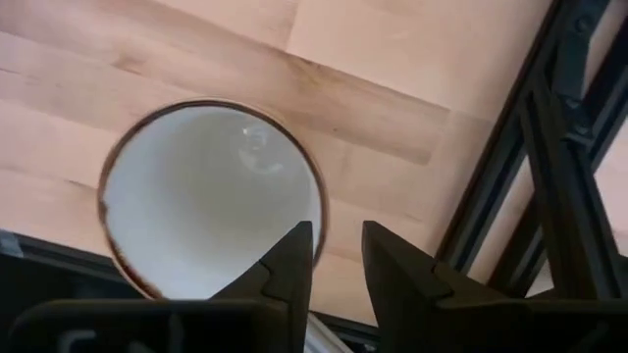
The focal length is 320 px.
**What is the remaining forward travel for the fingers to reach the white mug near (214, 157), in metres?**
Around 0.112 m

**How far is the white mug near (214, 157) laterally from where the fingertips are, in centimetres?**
7.7 cm to the left

